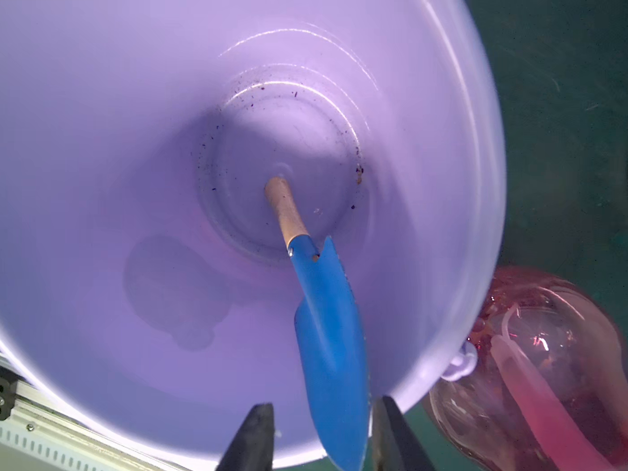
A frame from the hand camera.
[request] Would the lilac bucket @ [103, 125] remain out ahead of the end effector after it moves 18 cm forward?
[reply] No.
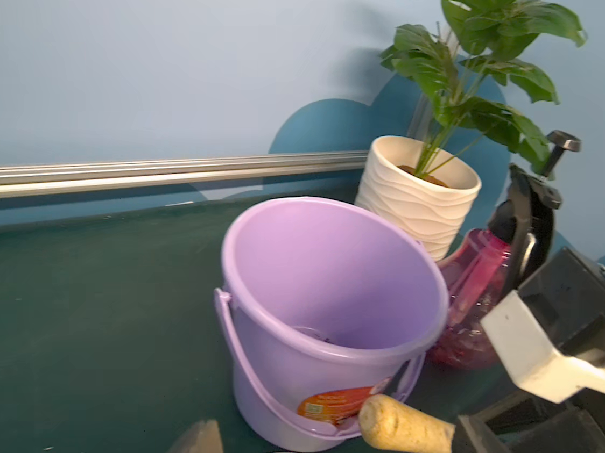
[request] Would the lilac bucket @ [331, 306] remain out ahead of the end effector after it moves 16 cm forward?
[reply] Yes.
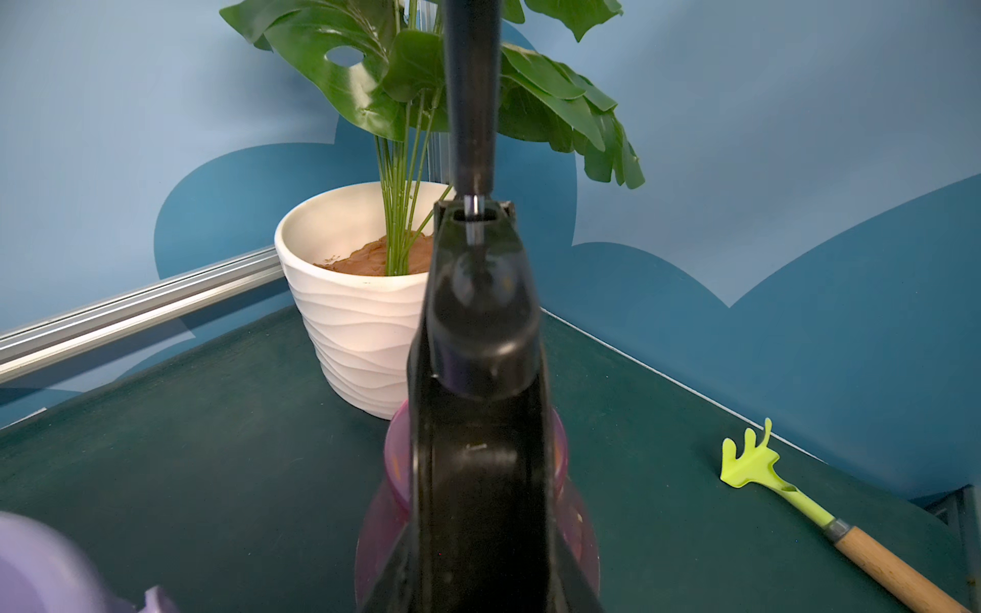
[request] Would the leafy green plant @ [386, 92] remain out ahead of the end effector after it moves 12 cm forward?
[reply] Yes.
